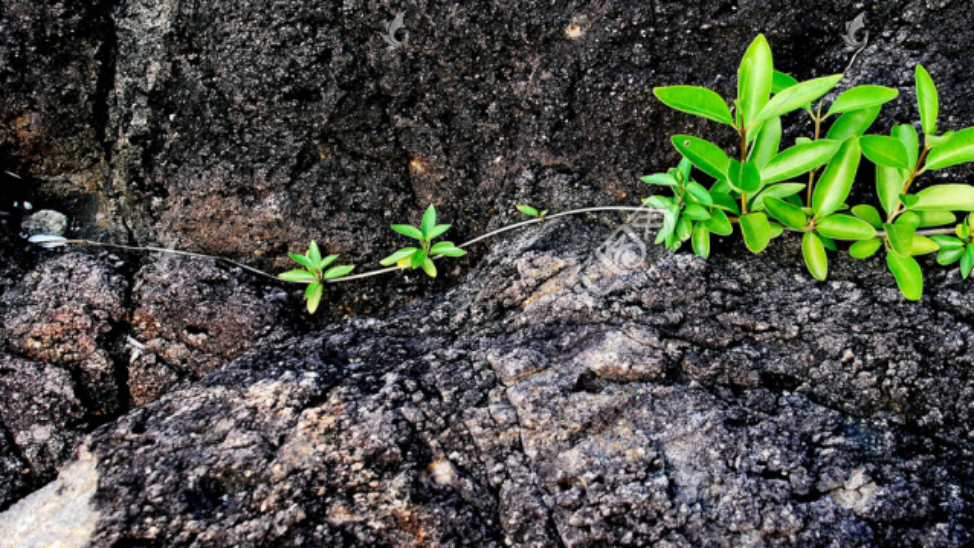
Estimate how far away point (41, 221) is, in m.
0.614
